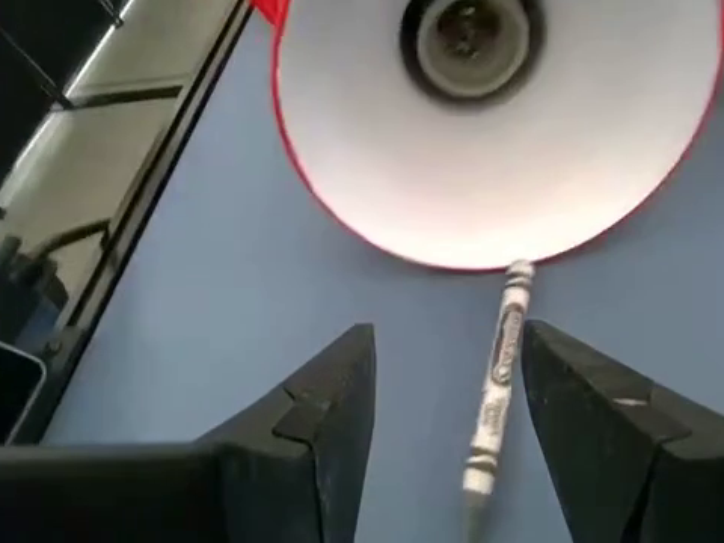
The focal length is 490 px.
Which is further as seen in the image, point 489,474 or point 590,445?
point 489,474

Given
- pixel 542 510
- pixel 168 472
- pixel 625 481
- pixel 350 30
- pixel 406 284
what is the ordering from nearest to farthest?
pixel 168 472 < pixel 625 481 < pixel 542 510 < pixel 350 30 < pixel 406 284

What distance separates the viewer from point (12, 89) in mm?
1763

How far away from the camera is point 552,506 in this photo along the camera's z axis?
0.442 feet

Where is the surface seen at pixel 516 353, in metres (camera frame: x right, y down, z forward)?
(0.051, 0.027, 0.158)

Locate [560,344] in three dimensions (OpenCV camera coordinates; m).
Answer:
(0.037, 0.014, 0.088)

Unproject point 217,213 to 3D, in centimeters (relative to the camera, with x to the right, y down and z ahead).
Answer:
(-6.9, -2.8, 24.3)

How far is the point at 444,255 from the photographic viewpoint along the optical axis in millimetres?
179

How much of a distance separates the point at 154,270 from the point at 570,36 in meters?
0.199

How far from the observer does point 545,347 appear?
0.088 metres

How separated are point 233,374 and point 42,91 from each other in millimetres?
2107

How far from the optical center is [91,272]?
0.239 meters

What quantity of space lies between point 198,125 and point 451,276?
186 mm

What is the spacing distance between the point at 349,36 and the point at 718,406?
15.9 cm

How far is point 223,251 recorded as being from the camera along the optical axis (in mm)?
229

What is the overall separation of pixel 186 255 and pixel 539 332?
182 millimetres

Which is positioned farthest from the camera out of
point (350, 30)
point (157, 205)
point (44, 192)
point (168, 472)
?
point (44, 192)

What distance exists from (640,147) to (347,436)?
13.1 centimetres

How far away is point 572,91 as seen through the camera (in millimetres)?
166

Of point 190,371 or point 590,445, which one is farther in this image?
point 190,371

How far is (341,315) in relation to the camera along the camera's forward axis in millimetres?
190

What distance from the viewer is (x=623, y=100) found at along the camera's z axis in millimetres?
149

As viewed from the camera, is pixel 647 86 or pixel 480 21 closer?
pixel 647 86
